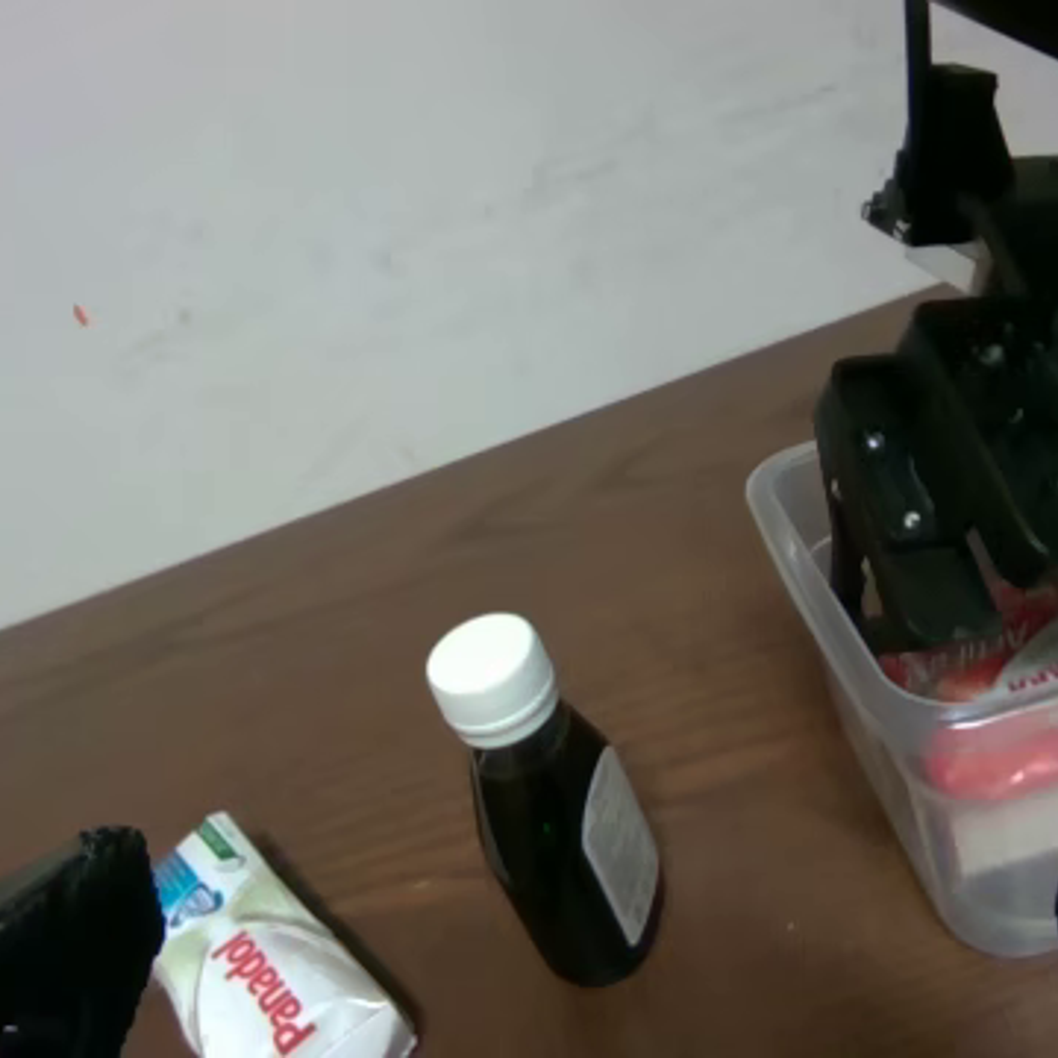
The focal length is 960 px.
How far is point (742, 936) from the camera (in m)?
0.279
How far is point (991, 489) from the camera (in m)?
0.187
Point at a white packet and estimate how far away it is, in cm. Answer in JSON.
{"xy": [268, 985], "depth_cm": 27.6}
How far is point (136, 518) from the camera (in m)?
0.611
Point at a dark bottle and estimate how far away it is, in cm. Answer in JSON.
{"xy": [562, 824], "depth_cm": 25.0}
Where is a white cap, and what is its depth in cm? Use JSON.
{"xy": [492, 665], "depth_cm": 23.7}
